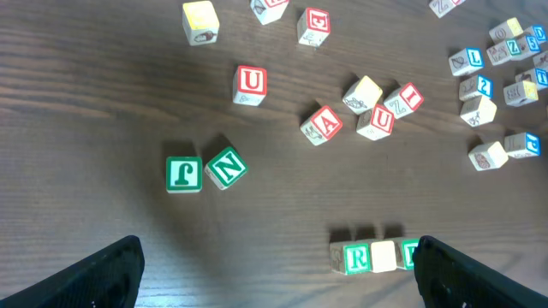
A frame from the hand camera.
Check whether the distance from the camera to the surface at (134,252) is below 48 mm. No
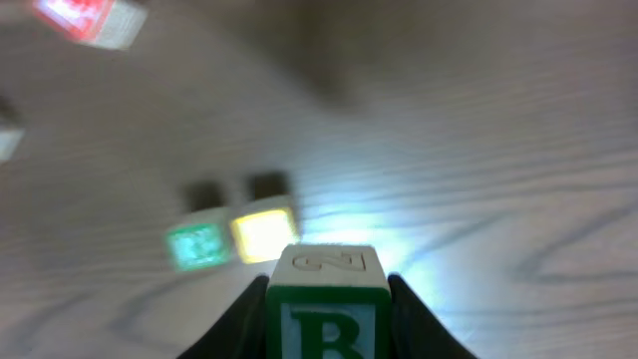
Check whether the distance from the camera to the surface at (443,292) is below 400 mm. Yes
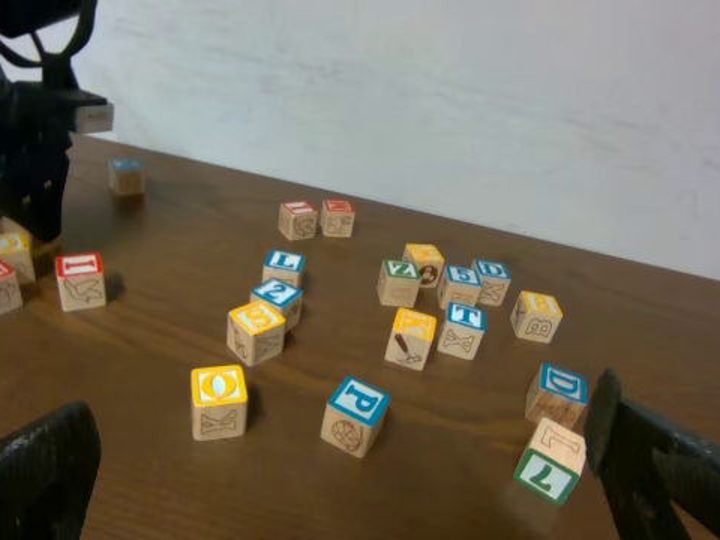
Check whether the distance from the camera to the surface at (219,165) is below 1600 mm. Yes
